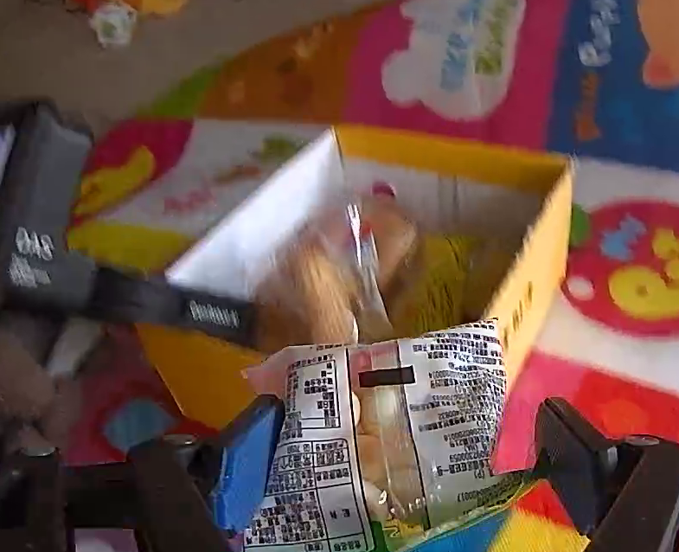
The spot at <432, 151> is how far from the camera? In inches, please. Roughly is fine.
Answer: The camera is 15 in from the spot at <432, 151>.
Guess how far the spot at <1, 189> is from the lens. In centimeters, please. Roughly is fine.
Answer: Maybe 22 cm.
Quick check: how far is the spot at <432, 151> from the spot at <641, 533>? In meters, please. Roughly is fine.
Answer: I get 0.34 m.
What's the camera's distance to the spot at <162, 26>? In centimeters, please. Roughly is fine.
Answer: I'd say 135 cm.
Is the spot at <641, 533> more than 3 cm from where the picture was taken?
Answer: Yes.
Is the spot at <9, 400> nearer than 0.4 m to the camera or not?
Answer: Yes.
